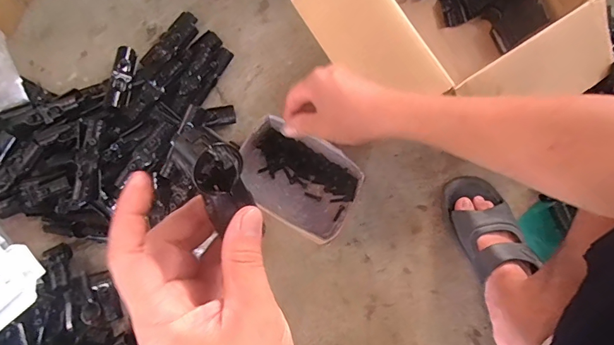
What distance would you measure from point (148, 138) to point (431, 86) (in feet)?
1.513

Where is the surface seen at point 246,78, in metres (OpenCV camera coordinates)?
(-0.115, -0.181, 0.783)

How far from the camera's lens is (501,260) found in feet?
2.092

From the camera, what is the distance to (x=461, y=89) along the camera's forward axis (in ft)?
2.036

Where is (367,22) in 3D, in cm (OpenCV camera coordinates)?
(9.5, -23.7, 64.7)

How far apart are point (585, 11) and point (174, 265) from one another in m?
0.731

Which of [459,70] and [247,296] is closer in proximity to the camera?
[247,296]

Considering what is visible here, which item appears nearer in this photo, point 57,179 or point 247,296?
point 247,296

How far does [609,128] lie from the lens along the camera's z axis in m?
0.278

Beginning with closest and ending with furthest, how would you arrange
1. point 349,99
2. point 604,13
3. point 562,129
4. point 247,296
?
point 247,296
point 562,129
point 349,99
point 604,13

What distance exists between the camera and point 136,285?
0.226 meters

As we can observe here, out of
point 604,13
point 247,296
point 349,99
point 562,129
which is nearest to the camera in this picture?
point 247,296

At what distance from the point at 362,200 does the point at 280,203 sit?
14.6 centimetres

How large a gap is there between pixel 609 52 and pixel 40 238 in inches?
39.89

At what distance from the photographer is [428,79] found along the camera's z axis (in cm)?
62.2

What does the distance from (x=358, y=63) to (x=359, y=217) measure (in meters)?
0.262

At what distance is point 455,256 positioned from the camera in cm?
70.9

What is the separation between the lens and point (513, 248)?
65.6 cm

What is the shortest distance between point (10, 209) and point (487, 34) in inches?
35.34

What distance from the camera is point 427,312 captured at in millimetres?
695

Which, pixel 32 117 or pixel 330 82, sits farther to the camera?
pixel 32 117

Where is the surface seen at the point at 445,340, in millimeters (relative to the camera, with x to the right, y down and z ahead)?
(233, 283, 687)

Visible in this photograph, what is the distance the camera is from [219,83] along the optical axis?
77.4cm
